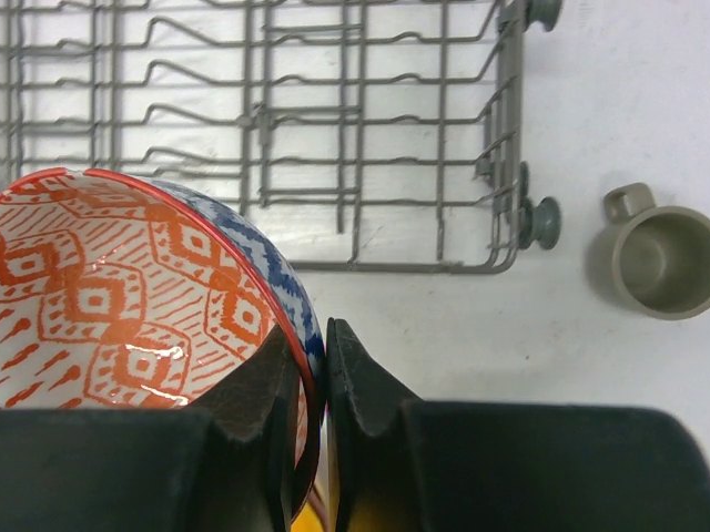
- distance camera the point at (330,146)
I need it in centimetres.
- Relative to the camera, the point at (330,146) sits at a depth of 34.8 centimetres.
- What's the distance between the point at (417,146) and the point at (227,84) (centimetres)?
- In the real scene, the point at (417,146) and the point at (227,84) are separated by 14.5 centimetres, point to point.
- What's the depth to the point at (515,413) (centimetres)?
- Looking through the camera, the point at (515,413) is about 3.4 centimetres away.
- Roughly how far is the point at (361,108) from the point at (365,249) in the actual scene (centimetres)?
- Taking depth into account, the point at (361,108) and the point at (365,249) are 10.1 centimetres apart.
- Tell me the distance from the viewpoint to the point at (365,249). I need it in centimetres.
- The point at (365,249) has a depth from the camera of 34.9 centimetres.
- How far does the camera sit from the point at (417,146) (centimetres)?
- The distance from the camera to the point at (417,146) is 34.6 centimetres.
